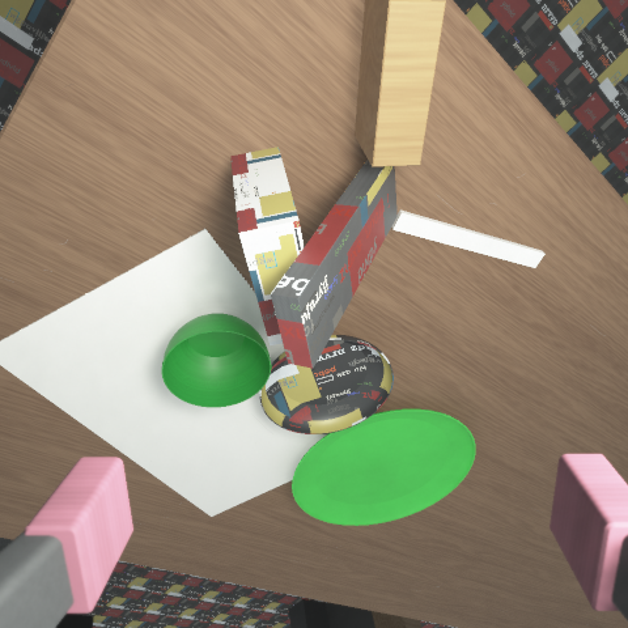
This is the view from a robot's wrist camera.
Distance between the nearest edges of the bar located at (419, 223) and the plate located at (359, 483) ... 8 inches
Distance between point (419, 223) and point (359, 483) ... 15 inches
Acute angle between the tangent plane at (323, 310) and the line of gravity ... 33°
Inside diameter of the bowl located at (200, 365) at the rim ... 4 inches
